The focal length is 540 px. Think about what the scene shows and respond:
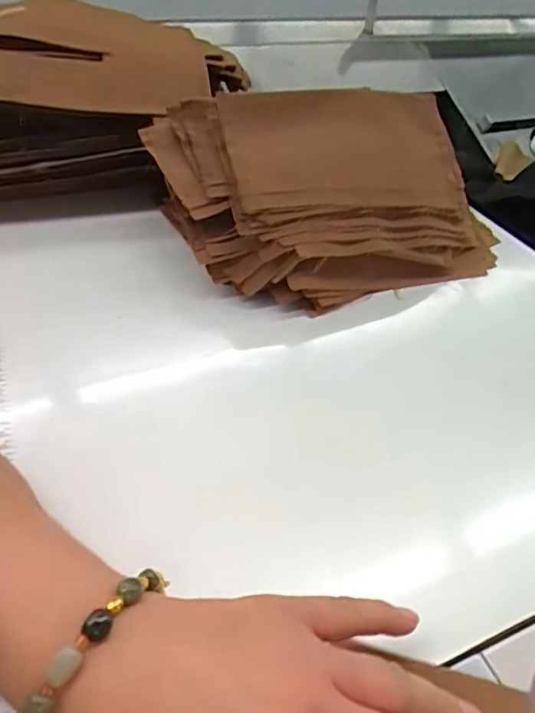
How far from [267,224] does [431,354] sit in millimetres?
186

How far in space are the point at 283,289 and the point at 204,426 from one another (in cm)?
15.1

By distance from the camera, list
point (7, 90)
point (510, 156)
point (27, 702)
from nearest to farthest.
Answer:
1. point (27, 702)
2. point (7, 90)
3. point (510, 156)

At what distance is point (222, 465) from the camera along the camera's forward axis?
1.685 feet

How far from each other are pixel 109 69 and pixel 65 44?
0.045 meters

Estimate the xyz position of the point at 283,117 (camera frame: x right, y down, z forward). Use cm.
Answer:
(1.4, -19.9, 44.9)

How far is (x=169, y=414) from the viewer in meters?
0.494

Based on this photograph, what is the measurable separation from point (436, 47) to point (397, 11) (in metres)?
0.098

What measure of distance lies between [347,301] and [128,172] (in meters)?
0.254

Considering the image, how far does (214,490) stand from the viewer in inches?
20.61

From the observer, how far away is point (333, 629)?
217 millimetres

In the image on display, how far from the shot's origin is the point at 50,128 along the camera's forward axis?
0.501m

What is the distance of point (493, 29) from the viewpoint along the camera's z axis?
1.050 metres

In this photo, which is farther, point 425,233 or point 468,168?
point 468,168

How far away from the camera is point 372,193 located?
442 mm

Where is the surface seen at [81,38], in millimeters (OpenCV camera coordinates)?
(-181, -310, 525)

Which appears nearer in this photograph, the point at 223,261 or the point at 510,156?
the point at 223,261

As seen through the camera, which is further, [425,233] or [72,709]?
[425,233]

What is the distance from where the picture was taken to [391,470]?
1.685 ft

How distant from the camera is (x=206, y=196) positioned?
421 mm

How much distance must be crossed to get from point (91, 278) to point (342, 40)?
2.532 feet

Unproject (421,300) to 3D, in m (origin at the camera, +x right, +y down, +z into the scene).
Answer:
(0.133, -0.049, 0.464)

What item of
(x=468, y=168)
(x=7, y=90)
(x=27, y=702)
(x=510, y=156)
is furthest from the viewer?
(x=468, y=168)
